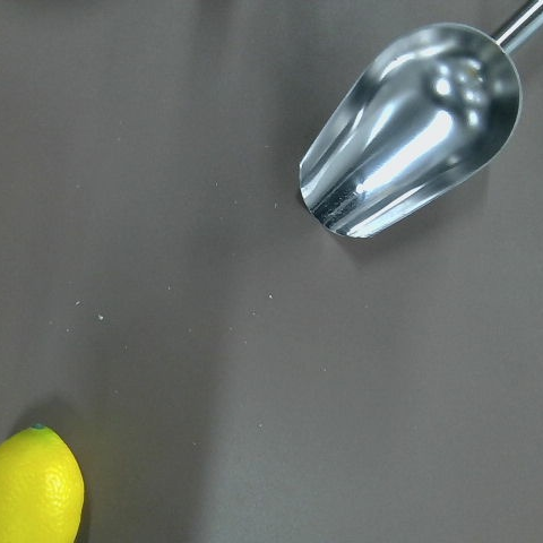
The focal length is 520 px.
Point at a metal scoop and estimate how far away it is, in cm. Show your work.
Position in the image: (431, 110)
Endpoints: (384, 51), (492, 159)
Span in the image = sqrt((492 - 384)^2 + (159 - 51)^2) = 153 px
Physical span: about 9.5 cm
Distance = focal length * physical span / span in the image = 520 * 9.5 / 153 = 32.3 cm
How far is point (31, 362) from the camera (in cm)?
36.4
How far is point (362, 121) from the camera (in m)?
0.338
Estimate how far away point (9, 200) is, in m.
0.373
